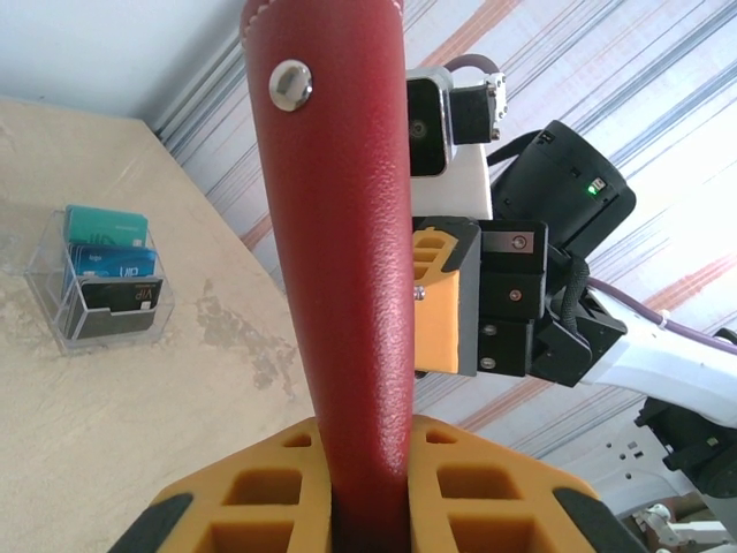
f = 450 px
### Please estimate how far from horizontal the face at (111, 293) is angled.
50 degrees.

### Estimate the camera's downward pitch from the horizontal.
18 degrees.

